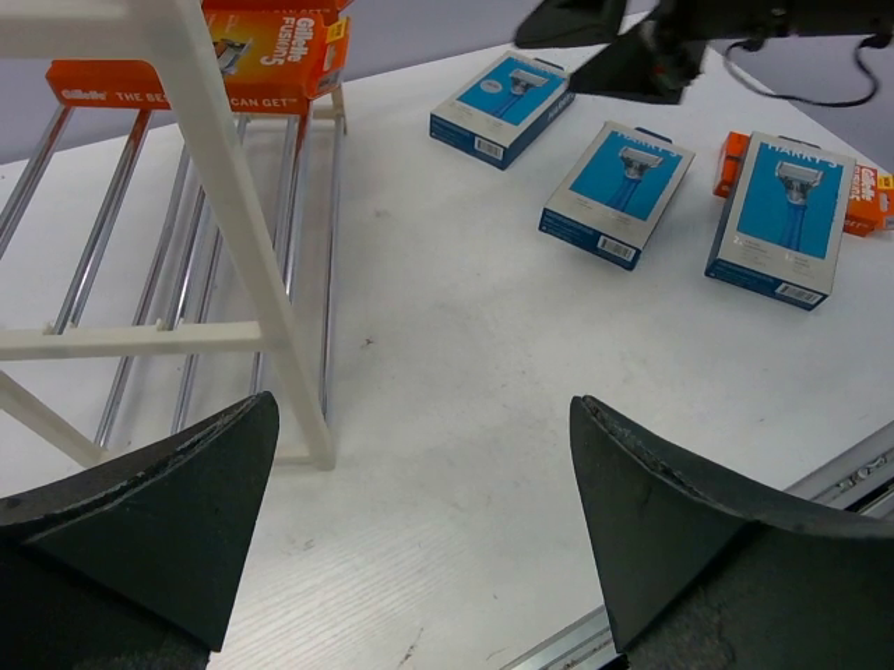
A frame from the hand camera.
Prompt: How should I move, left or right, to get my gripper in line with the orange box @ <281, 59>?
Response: left

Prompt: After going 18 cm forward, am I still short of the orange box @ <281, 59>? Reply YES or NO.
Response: YES

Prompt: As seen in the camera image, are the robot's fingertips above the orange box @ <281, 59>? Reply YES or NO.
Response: NO

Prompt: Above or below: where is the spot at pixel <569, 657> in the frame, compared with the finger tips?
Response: below

